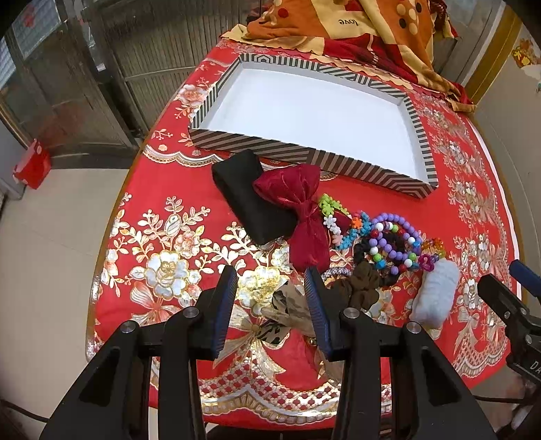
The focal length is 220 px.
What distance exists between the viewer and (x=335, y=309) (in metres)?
0.082

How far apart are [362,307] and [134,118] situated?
139.3cm

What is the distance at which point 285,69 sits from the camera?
33.1cm

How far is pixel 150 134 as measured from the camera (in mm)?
256

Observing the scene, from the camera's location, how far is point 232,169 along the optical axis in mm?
213

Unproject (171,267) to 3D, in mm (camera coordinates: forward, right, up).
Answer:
(203, -102, -49)

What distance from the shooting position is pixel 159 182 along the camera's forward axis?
236 mm

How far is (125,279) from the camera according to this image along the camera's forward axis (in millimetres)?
190

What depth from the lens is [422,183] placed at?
0.715 feet

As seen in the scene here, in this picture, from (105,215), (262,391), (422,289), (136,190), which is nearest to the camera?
(262,391)

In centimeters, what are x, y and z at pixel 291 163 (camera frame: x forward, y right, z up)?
(25.7, 2.5, 6.9)

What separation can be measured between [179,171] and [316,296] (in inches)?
8.79

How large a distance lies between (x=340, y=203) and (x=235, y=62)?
0.301 meters

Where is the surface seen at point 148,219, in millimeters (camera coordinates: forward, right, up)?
(218, -140, 0)

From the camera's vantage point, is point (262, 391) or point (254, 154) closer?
point (262, 391)

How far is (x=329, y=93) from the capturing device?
12.59 inches

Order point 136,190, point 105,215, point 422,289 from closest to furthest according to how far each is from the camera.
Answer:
1. point 422,289
2. point 136,190
3. point 105,215

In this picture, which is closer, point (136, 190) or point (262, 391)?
point (262, 391)

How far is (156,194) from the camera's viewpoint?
230 mm

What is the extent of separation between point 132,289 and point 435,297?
12.82 inches

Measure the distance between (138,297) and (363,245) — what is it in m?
0.246

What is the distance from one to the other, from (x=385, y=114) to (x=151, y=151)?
1.256ft
